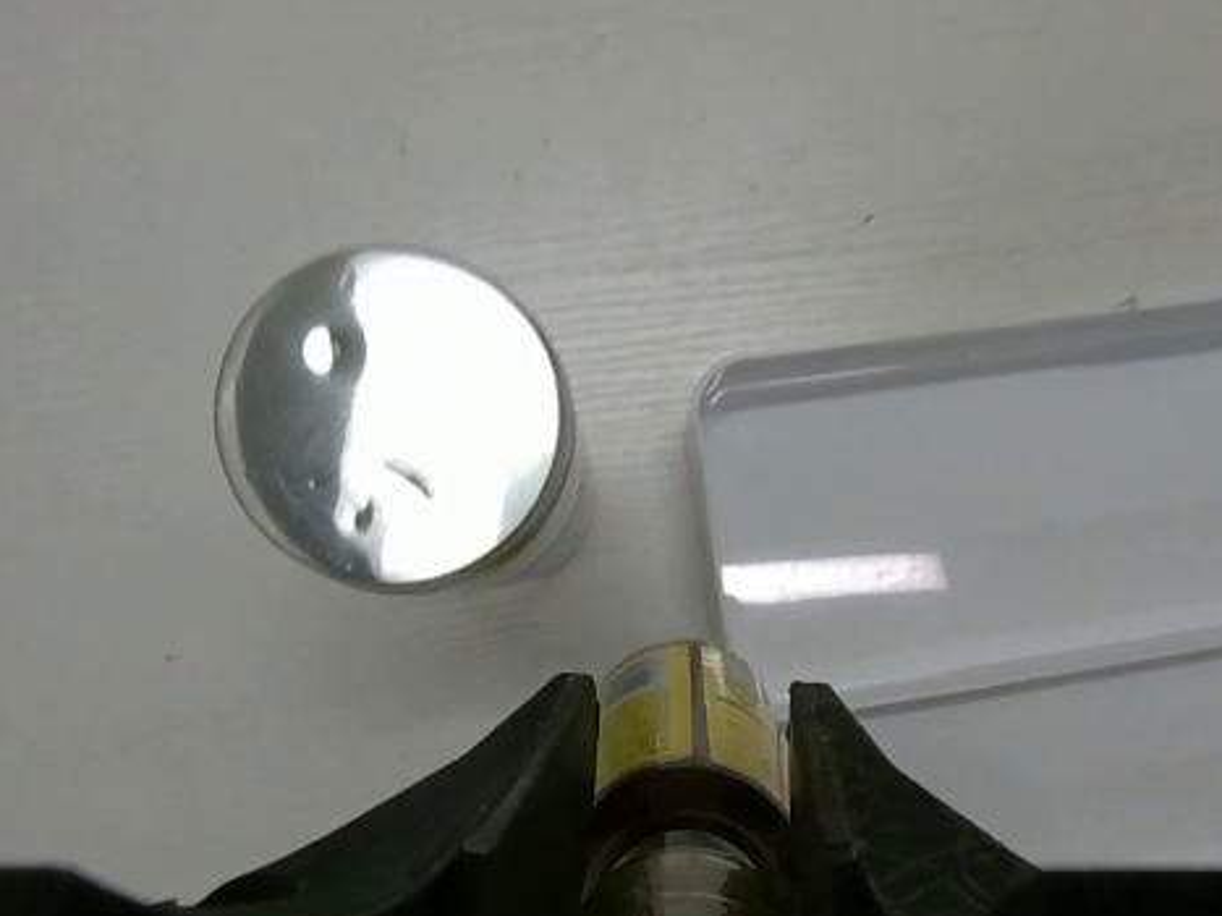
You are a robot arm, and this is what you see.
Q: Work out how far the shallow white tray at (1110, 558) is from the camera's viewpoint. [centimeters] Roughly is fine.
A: It's roughly 33 cm from the lens.
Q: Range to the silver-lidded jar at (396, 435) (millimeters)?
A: The depth is 171 mm.
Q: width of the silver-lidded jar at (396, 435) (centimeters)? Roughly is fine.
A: Looks like 6 cm.
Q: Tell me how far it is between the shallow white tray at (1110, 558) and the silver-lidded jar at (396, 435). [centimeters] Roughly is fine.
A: About 24 cm apart.
